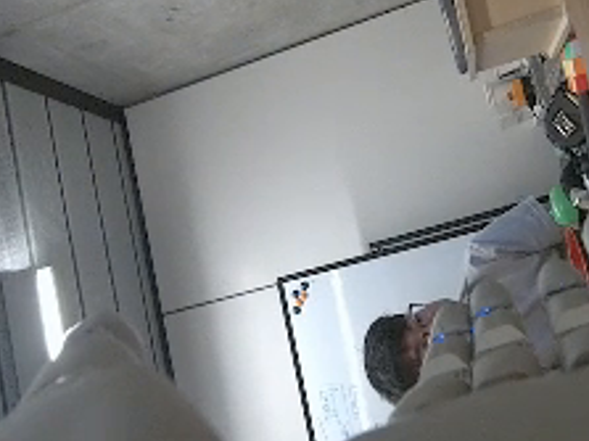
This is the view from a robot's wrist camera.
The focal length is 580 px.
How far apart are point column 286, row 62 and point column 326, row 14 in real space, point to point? 0.26 metres
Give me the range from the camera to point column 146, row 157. 2.60 metres
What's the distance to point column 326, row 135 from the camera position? 2.33 metres
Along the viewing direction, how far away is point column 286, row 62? 2.42 metres
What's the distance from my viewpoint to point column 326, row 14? 2.25 metres
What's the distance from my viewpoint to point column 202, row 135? 2.52 metres
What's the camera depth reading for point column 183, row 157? 2.54 metres
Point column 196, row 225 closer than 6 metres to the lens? Yep
